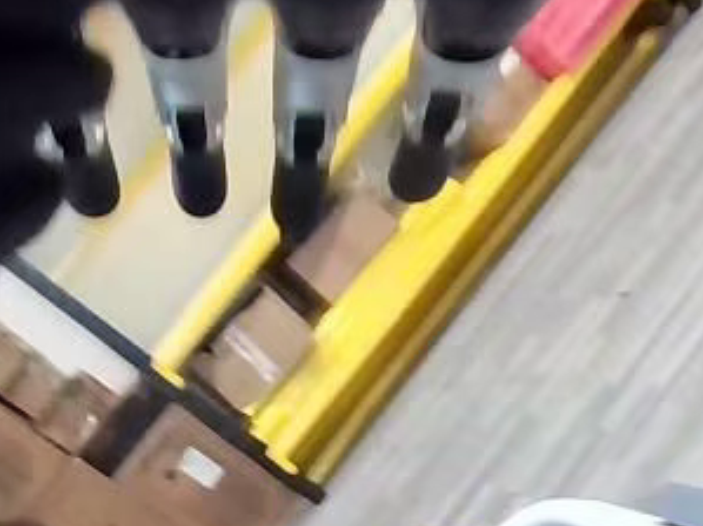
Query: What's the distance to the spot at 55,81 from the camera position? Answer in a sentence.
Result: In this image, the depth of the spot at 55,81 is roughly 8.1 cm.
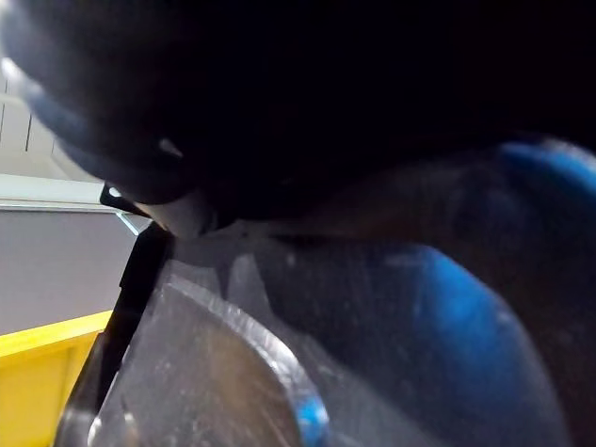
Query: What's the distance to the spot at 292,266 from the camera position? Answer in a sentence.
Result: In this image, the depth of the spot at 292,266 is roughly 11.2 cm.
